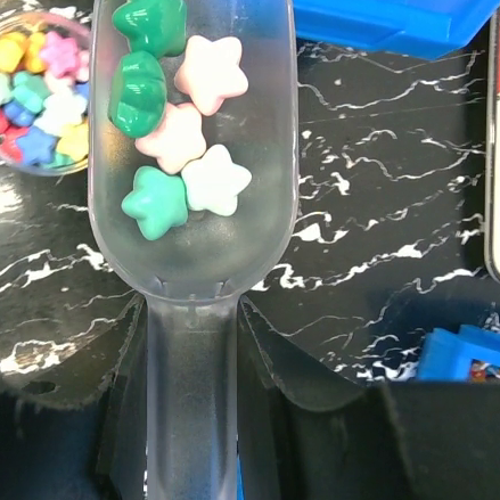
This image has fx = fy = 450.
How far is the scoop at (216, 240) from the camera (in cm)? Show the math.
Physical size: about 5.1 cm
Endpoints: (97, 240), (287, 240)
Apparent size = 287 - 97 = 190 px
Depth = focal length * physical size / apparent size = 450 * 5.1 / 190 = 12.1 cm
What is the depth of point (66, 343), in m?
0.32
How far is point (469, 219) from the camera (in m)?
0.43
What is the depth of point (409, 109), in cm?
38.1
